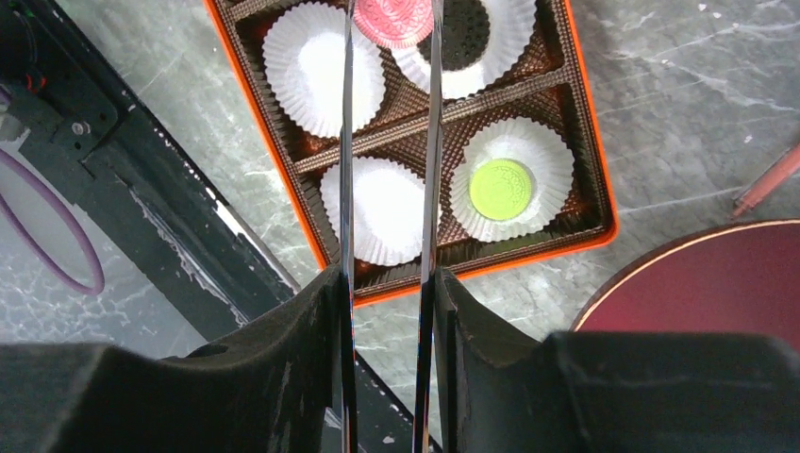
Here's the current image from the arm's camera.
Horizontal move in the image needed to bring the orange compartmented box at pixel (540, 77) to the pink cookie: left.
Sliding the green disc over to the pink cookie would move it in the image in this vertical direction: up.
In this shot, the vertical image direction of the green disc with respect to the orange compartmented box at pixel (540, 77) is down.
Judged by distance to the camera, the pink cookie versus the green disc is closer.
